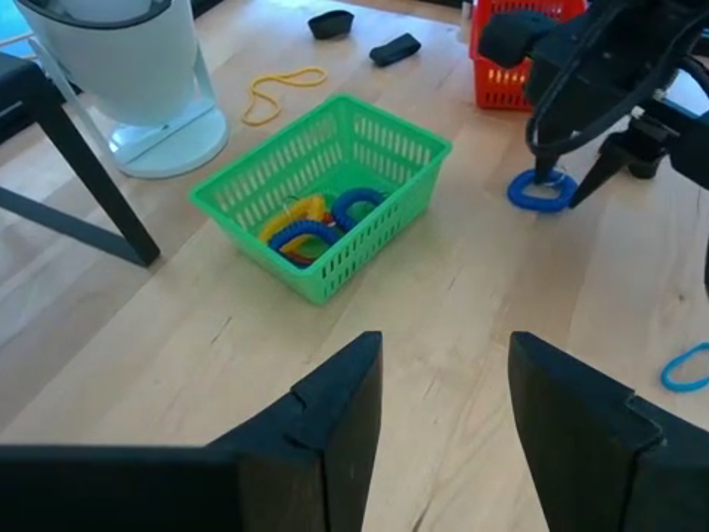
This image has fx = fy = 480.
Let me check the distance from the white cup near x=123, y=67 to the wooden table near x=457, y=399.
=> 31.4 cm
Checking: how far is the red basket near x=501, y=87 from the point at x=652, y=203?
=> 16.9 cm
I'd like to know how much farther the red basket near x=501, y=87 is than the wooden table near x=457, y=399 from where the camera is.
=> 15.4 cm
